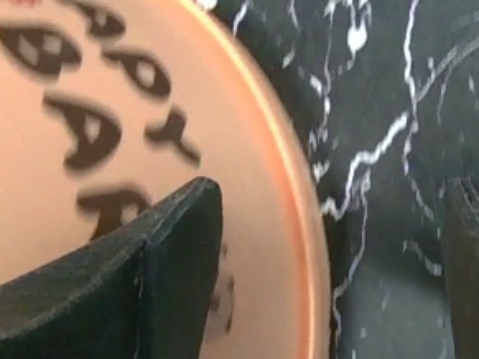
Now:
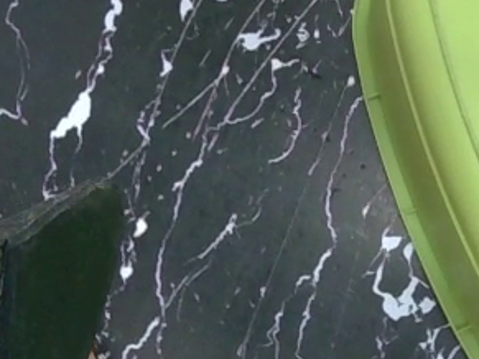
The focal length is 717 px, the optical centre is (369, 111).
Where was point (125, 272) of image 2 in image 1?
[356, 40]
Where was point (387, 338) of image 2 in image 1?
out of view
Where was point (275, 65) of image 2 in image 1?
out of view
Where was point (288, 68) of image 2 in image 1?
out of view
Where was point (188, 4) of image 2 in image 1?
out of view
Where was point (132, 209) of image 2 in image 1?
out of view
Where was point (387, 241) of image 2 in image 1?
out of view
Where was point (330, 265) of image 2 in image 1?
out of view
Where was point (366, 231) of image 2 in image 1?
out of view
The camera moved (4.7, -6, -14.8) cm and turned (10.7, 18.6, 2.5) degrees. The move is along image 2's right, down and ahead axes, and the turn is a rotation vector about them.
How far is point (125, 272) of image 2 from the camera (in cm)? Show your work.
Match in image 1: (356, 40)
Lens distortion: small
Corrected for the turn = (356, 40) rotated by (-10.7, -18.6, -2.5) degrees = (112, 181)
Parallax in y = 181 − 272 = -91 px
Pixels from centre = 181 − 111 = 70 px
Depth = (focal length × move down − pixels from centre × move ahead) / parallax = (717 × (-6) − 70 × (-14.8)) / (-91) = (-4302 − (-1036)) / (-91) = -3266 / (-91) = 35.9 cm
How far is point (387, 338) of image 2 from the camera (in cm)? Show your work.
Match in image 1: out of view, so can't triangulate
Depth ≈ 33.8 cm
